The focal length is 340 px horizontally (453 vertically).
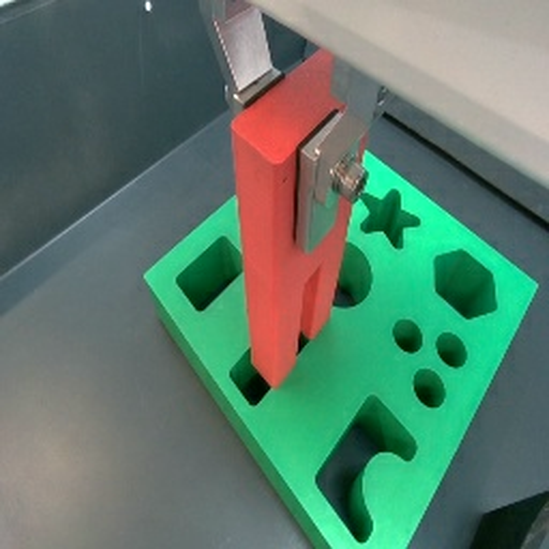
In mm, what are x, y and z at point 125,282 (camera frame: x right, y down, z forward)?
(-142, 6, 330)

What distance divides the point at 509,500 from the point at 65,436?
34.1 centimetres

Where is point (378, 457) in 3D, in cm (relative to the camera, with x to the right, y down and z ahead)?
(7.0, 8.8, 21.1)

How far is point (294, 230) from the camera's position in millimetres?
144

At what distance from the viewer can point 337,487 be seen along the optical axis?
24.8 cm

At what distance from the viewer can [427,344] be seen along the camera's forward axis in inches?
9.70

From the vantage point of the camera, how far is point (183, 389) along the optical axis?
28.2 cm

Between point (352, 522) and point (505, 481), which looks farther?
point (505, 481)

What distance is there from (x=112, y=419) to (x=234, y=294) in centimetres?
12.6

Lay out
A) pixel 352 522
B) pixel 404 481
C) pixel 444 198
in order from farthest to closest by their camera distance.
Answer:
pixel 444 198 > pixel 352 522 > pixel 404 481

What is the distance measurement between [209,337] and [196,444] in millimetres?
68

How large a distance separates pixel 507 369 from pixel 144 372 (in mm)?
316

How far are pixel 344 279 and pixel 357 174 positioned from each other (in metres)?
0.212

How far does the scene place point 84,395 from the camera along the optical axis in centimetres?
27.9

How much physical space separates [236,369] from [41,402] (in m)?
0.171

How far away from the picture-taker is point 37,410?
10.74 inches

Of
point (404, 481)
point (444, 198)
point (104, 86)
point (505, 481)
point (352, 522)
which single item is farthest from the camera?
point (444, 198)

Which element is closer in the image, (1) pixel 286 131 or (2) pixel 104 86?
(1) pixel 286 131

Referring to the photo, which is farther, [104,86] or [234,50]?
[104,86]

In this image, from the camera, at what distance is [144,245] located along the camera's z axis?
35.1 cm

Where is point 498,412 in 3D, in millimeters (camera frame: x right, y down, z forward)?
(190, 86, 274)

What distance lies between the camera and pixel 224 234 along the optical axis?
0.956 feet

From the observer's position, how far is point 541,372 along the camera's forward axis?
29.0 cm
